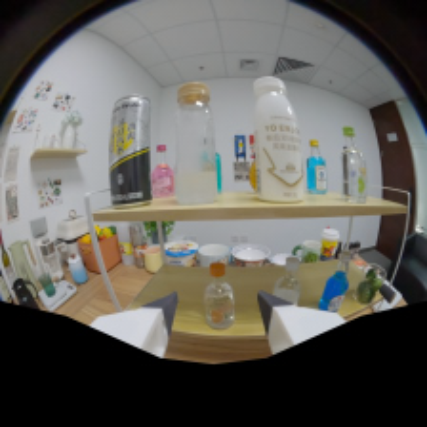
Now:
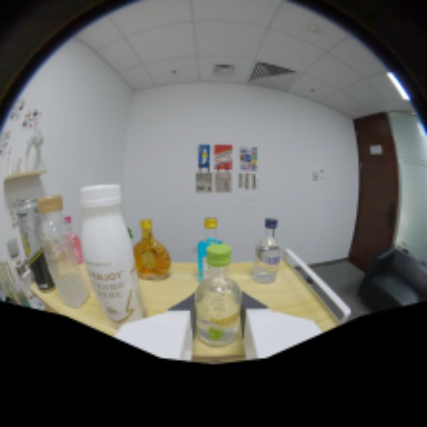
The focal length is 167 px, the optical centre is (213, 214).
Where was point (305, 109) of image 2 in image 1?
[327, 100]
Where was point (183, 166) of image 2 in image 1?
[220, 156]
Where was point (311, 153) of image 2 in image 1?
[338, 142]
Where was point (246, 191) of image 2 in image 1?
hidden
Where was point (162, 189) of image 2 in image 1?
hidden
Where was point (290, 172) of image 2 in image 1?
hidden
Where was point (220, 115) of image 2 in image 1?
[251, 107]
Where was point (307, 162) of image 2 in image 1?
[335, 151]
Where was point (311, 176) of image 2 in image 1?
[340, 163]
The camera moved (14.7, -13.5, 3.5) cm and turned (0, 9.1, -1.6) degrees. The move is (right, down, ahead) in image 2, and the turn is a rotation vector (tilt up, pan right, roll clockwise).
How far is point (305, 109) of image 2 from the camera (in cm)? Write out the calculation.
In image 1: (327, 100)
Lens distortion: too large to triangulate
Depth ≈ 171.2 cm
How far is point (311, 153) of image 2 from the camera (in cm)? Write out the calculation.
In image 1: (338, 142)
Lens distortion: too large to triangulate
Depth ≈ 183.8 cm
